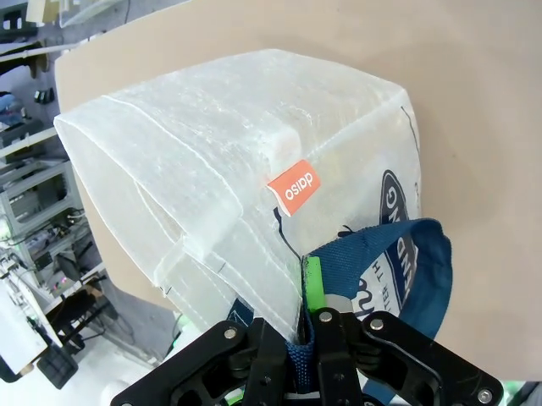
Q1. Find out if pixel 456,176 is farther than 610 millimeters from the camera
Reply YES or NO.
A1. NO

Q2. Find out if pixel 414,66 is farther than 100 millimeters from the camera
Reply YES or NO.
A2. YES

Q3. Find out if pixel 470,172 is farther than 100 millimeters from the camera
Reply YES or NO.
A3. YES

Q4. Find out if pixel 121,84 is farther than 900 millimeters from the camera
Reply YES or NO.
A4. NO

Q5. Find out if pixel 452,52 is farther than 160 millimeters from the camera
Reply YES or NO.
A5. YES

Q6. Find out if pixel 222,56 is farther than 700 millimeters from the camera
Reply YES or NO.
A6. NO

